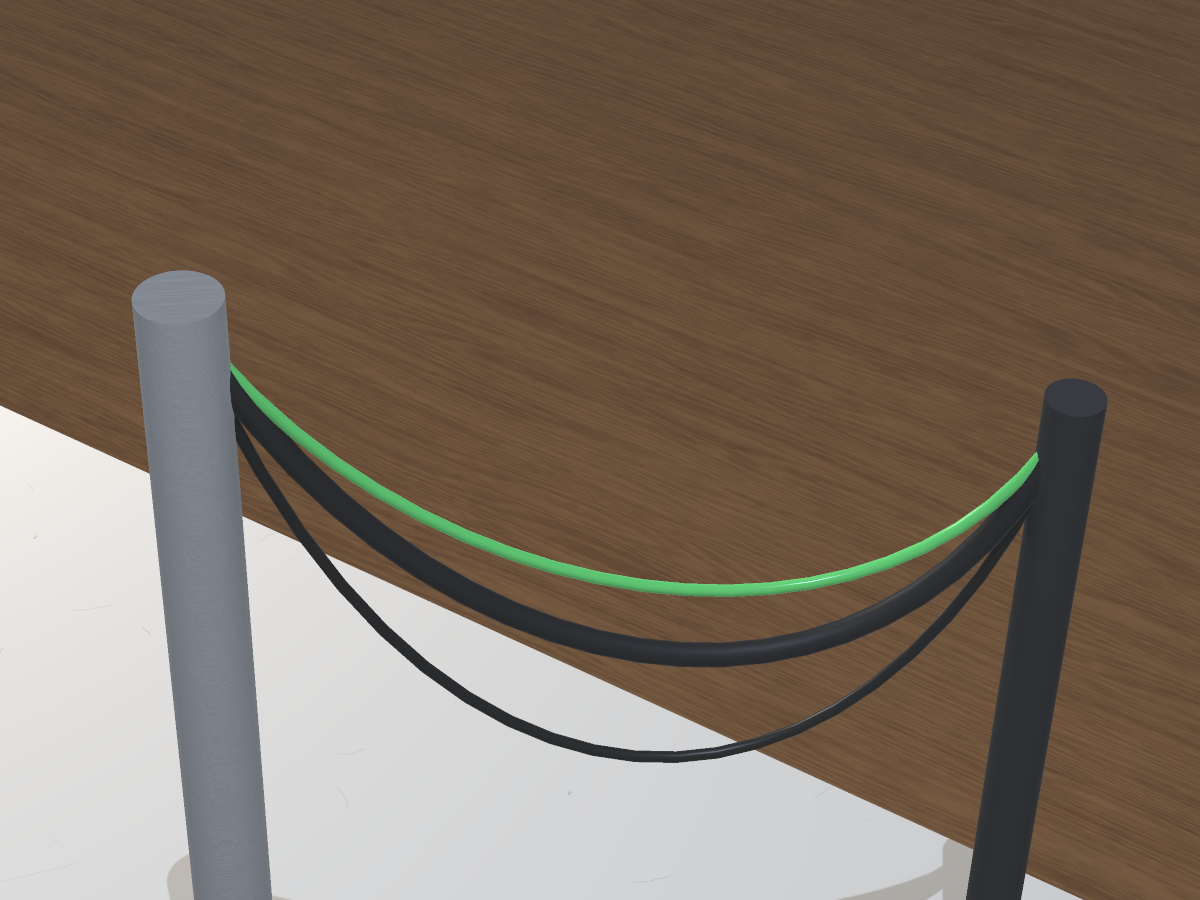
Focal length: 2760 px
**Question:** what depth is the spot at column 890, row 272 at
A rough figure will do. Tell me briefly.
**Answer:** The camera sees the spot at column 890, row 272 at a depth of 2.8 meters.

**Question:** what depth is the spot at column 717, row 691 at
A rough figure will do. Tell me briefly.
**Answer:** The camera sees the spot at column 717, row 691 at a depth of 2.3 meters.

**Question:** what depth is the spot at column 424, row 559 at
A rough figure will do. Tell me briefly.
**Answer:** The camera sees the spot at column 424, row 559 at a depth of 0.8 meters.

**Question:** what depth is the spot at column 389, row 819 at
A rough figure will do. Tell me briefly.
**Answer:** The camera sees the spot at column 389, row 819 at a depth of 1.0 meters.

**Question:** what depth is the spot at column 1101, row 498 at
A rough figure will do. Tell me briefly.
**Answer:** The camera sees the spot at column 1101, row 498 at a depth of 2.5 meters.

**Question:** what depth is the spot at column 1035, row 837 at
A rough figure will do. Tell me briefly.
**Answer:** The camera sees the spot at column 1035, row 837 at a depth of 2.2 meters.

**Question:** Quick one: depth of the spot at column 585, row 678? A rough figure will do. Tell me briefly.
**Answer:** The range from the camera to the spot at column 585, row 678 is 1.1 meters.

